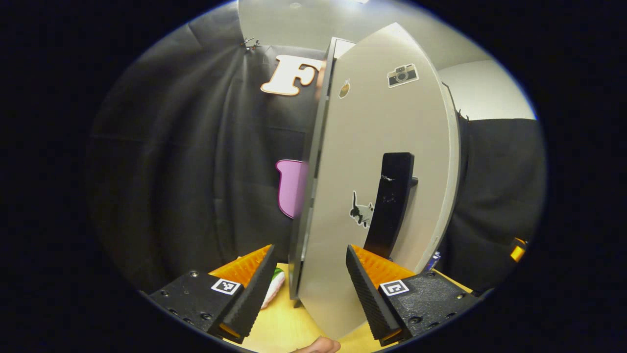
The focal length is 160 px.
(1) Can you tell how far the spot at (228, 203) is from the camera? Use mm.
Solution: About 605 millimeters
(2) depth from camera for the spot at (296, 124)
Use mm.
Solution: About 613 millimeters
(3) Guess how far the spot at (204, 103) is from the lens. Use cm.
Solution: About 41.2 centimeters
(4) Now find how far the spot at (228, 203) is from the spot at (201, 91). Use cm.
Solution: About 53.7 centimeters
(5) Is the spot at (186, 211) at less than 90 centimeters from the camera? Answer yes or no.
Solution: Yes
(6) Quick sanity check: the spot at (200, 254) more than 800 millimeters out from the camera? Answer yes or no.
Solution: No
